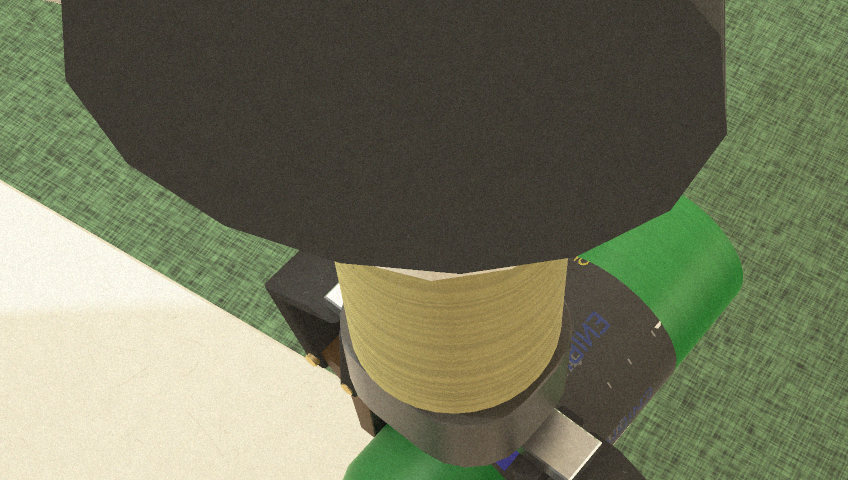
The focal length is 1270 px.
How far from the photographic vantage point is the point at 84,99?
17.4 cm

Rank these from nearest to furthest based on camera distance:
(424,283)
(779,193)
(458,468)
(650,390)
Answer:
1. (424,283)
2. (458,468)
3. (650,390)
4. (779,193)

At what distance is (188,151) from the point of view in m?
0.18

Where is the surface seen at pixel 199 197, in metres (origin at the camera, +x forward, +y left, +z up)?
(0.192, 0.034, 0.006)

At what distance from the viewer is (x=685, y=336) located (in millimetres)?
422

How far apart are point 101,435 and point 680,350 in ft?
0.90

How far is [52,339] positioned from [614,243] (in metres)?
0.29

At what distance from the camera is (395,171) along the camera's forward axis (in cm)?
18.0

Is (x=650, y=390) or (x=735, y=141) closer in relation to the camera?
(x=650, y=390)

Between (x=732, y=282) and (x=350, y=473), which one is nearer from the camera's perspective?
(x=350, y=473)

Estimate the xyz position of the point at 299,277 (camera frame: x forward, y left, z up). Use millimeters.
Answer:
(371, 36, -11)

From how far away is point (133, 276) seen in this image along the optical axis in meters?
0.61

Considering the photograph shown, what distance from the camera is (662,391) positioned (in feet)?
4.86

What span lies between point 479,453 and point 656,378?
0.385 feet

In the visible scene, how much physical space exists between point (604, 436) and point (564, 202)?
236mm

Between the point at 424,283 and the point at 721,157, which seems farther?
the point at 721,157

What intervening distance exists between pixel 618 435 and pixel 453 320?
17.0 centimetres

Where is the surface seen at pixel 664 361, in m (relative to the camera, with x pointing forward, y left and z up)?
(0.417, -0.079, -0.040)

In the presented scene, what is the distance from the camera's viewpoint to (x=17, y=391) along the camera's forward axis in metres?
0.57

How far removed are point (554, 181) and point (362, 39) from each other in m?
0.04

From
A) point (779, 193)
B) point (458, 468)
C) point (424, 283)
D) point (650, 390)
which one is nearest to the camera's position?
point (424, 283)

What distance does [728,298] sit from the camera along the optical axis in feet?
1.43

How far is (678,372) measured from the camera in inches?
58.84
